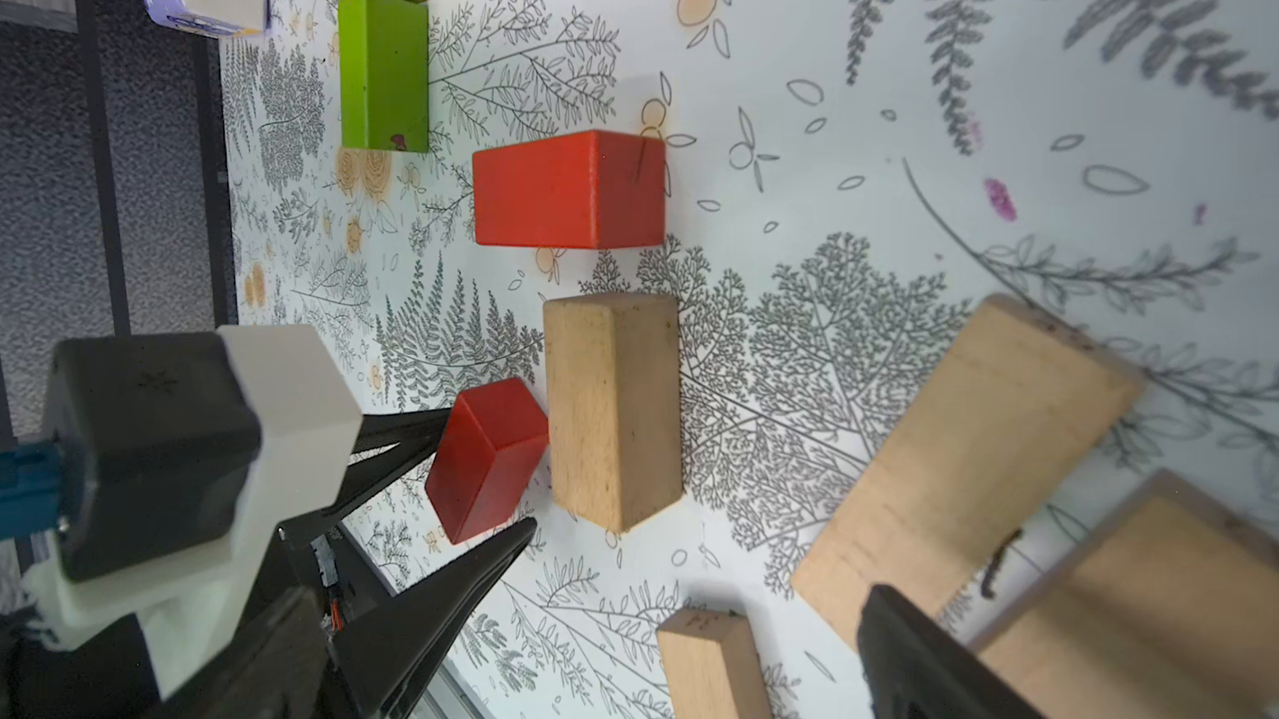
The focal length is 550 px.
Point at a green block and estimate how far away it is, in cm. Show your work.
Position in the image: (380, 21)
Edges: (341, 71), (426, 70)
Size in the image = √((426 - 341)² + (71 - 70)²) = 85 px
Real size ≈ 3.7 cm
Depth = focal length × real size / size in the image = 550 × 3.7 / 85 = 23.9 cm
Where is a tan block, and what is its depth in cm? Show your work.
Position in the image: (610, 333)
Edges: (609, 294), (621, 531)
Size in the image = √((621 - 609)² + (531 - 294)²) = 237 px
Real size ≈ 6.1 cm
Depth = focal length × real size / size in the image = 550 × 6.1 / 237 = 14.2 cm
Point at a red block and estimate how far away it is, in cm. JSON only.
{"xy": [572, 189], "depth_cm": 15.1}
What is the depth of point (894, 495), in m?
0.113
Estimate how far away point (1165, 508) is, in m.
0.085
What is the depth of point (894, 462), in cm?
11.2
